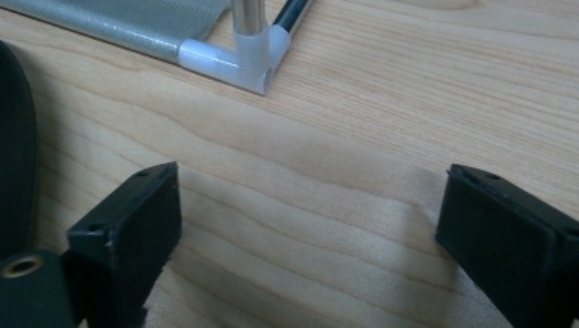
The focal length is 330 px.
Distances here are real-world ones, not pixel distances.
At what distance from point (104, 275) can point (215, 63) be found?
86mm

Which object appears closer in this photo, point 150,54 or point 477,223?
point 477,223

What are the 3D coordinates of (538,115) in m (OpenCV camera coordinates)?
(0.092, -0.018, 0.127)

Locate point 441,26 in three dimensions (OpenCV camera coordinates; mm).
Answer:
(67, -60, 149)

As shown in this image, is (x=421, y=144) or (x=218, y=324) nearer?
(x=218, y=324)

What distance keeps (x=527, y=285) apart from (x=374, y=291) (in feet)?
0.13

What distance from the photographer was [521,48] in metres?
0.14

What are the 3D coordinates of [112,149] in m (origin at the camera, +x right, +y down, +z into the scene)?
(-0.062, -0.005, 0.113)

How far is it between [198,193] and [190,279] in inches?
1.05

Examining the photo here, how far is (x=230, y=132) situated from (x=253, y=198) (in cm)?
2.7

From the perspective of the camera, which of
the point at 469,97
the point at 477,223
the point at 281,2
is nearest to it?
the point at 477,223

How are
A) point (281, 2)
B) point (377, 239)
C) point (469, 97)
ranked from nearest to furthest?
point (377, 239) < point (469, 97) < point (281, 2)

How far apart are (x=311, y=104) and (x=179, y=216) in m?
0.06

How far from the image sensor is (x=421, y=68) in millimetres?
136

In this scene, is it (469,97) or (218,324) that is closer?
(218,324)

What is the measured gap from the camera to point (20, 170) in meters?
0.09

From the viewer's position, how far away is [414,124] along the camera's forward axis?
0.12 meters

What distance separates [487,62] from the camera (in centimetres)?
13.9

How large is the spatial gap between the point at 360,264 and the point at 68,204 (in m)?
0.09

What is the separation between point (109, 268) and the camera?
2.31 inches

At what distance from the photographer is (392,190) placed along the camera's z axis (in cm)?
10.9

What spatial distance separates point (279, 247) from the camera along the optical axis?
3.90 inches

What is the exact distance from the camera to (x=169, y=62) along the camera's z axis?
133mm
